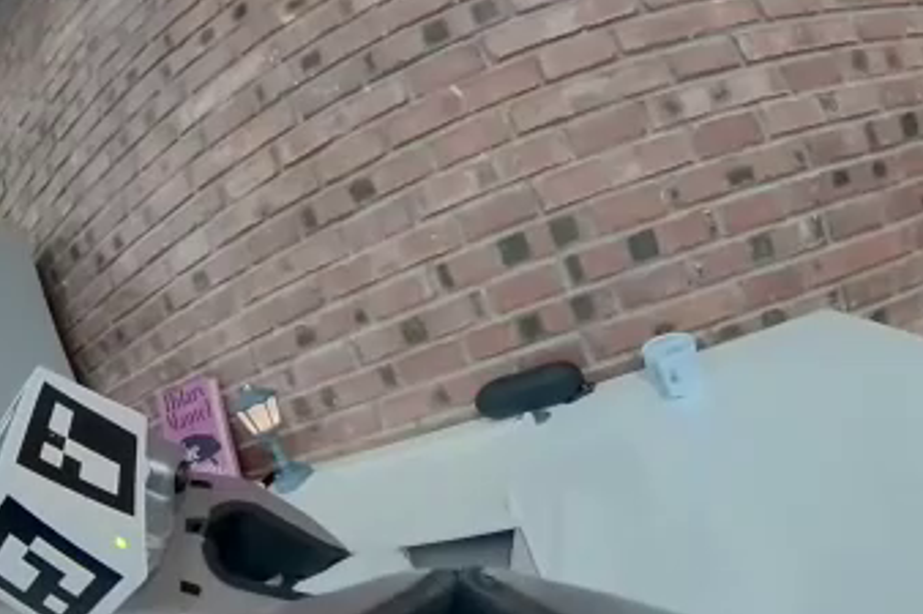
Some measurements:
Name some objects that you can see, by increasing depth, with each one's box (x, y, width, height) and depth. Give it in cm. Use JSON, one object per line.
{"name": "light blue cup", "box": [642, 333, 60, 68], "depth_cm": 47.5}
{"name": "pink book", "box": [156, 377, 84, 101], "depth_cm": 72.6}

